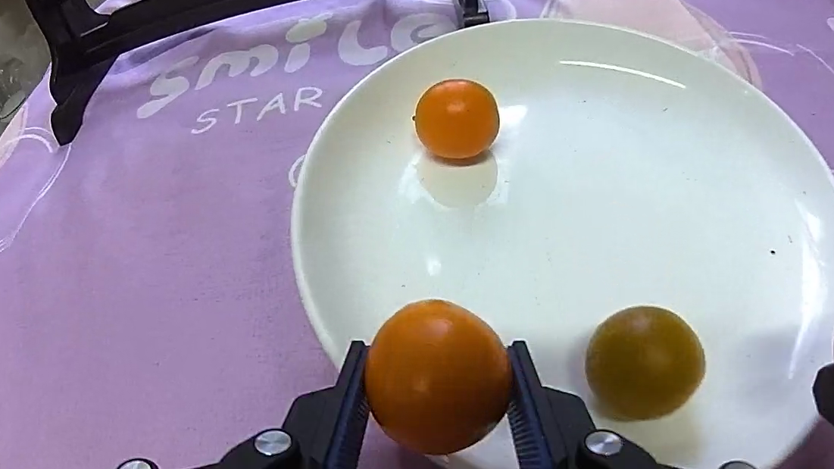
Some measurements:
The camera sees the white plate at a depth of 24 centimeters.
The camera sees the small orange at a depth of 20 centimeters.
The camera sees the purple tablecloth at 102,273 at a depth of 20 centimeters.
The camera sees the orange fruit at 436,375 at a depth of 10 centimeters.
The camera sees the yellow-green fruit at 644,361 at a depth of 13 centimeters.
